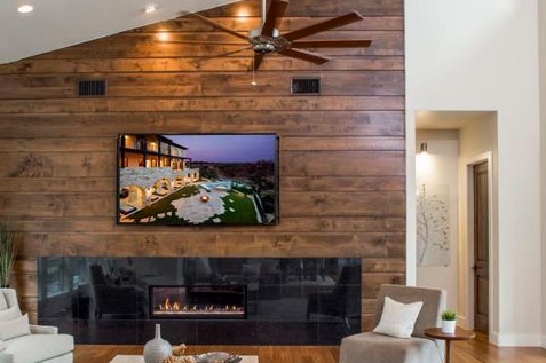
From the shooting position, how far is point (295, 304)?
23.0 ft

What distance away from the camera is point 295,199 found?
23.3ft

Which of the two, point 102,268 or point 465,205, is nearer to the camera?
point 102,268

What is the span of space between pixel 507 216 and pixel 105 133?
14.8 ft

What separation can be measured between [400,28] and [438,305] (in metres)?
3.19

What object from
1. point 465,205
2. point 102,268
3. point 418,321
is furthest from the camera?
point 465,205

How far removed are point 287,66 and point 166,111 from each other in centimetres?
143

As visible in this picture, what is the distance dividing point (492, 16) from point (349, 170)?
2309mm

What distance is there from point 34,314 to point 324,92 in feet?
13.2

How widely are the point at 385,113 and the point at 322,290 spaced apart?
2.04m

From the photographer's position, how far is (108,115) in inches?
279

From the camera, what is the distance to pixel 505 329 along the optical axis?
7148mm

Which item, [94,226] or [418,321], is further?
[94,226]

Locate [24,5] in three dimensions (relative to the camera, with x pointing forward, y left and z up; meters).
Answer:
(5.74, 2.26, 1.60)

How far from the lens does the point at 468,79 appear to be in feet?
23.7

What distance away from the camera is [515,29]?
23.8 ft

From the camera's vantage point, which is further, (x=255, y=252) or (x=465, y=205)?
(x=465, y=205)

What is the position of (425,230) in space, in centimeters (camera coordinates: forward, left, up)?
(844, -195, -63)

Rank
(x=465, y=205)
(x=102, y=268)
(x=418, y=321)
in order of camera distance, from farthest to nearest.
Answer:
1. (x=465, y=205)
2. (x=102, y=268)
3. (x=418, y=321)

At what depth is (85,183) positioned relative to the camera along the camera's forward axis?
277 inches

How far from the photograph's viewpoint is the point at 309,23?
7.17 metres

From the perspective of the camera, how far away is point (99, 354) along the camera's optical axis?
21.2 feet

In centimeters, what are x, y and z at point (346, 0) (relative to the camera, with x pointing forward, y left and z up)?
(721, -81, 200)
